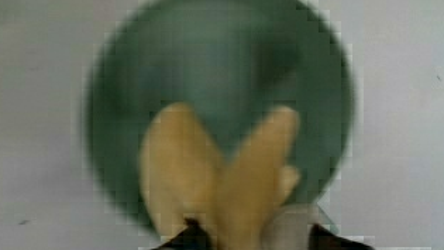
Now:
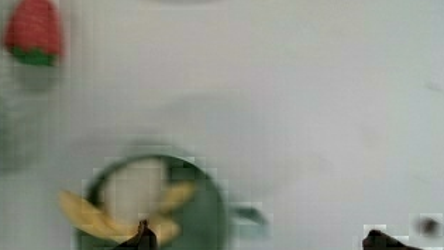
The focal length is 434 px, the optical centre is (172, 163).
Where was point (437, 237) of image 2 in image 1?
out of view
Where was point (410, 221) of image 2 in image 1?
out of view
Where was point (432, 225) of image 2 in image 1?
out of view
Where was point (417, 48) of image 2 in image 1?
out of view
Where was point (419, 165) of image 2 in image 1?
out of view
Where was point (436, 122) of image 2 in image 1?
out of view
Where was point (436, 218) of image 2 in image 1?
out of view
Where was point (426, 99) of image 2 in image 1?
out of view
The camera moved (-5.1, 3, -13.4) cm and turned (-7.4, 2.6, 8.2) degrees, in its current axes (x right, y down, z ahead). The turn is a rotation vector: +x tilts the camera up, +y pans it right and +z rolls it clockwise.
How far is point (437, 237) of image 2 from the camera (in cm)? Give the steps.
Match in image 1: out of view, so can't triangulate
Depth ~ 38.0 cm
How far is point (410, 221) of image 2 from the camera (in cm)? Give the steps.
Match in image 1: out of view, so can't triangulate
Depth ~ 38.2 cm
